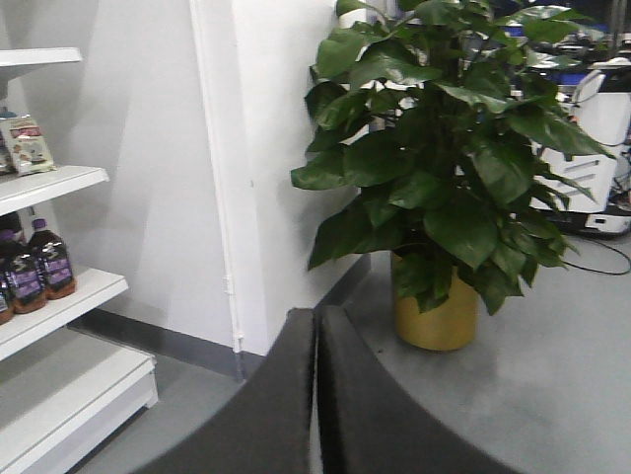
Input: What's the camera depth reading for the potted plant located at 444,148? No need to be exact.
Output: Approximately 1.4 metres.
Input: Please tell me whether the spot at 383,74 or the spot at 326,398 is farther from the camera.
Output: The spot at 383,74.
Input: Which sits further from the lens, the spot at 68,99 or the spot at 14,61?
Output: The spot at 68,99.
